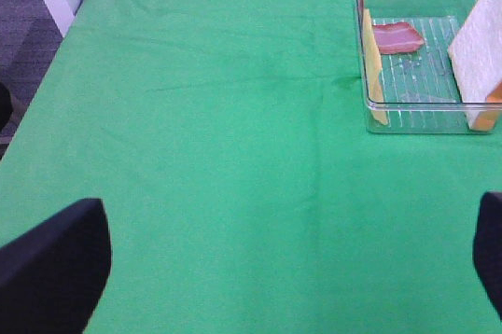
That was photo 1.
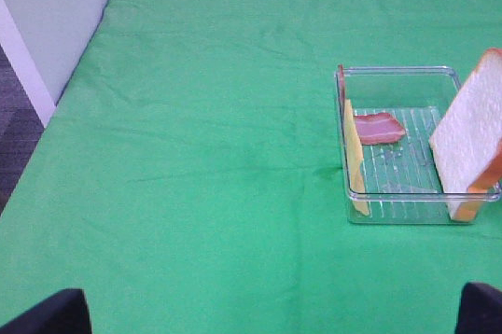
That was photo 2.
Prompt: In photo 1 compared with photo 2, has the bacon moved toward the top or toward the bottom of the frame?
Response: toward the top

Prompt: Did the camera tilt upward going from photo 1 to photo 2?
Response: yes

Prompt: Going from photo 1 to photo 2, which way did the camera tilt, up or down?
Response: up

